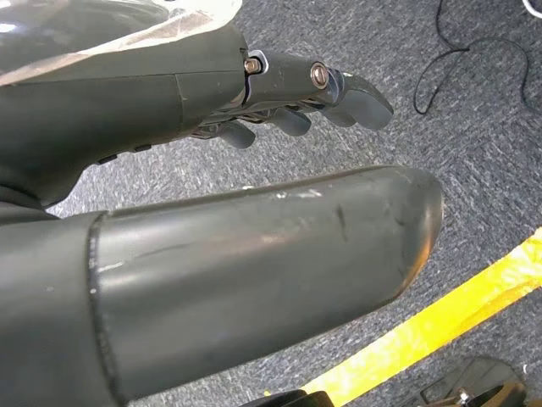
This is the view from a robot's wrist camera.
Q: How far does the spot at pixel [345, 47] lie from the point of view of this shot? In cm, please.
A: approximately 79 centimetres
Q: How far off is the spot at pixel [478, 257] from the spot at pixel [413, 50]? In cm, please.
A: approximately 42 centimetres
Q: How far away does the spot at pixel [406, 340] sit from the point where this was shot? In cm, please.
A: approximately 57 centimetres
Q: is the spot at pixel [101, 177] more distant from the lens than the spot at pixel [522, 232]
Return a boolean.
A: true
Q: quick q: the spot at pixel [478, 257] under 95 centimetres from the cam? Return a boolean.
A: true
Q: Need depth of the spot at pixel [413, 50] from the camera. In cm, please.
A: approximately 70 centimetres
Q: If I'm looking through this camera, how far away is the spot at pixel [490, 181]? In cm, please.
A: approximately 56 centimetres
